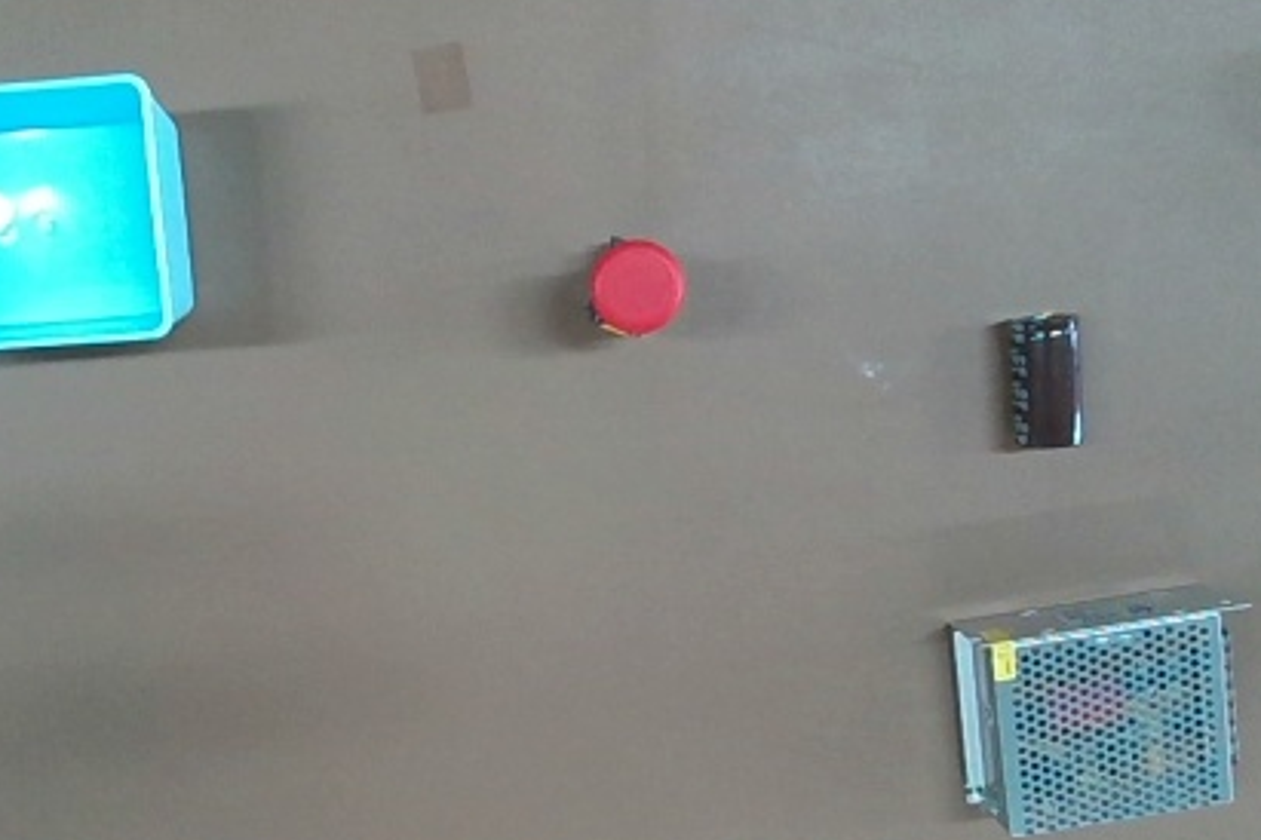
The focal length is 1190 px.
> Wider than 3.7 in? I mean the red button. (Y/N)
N
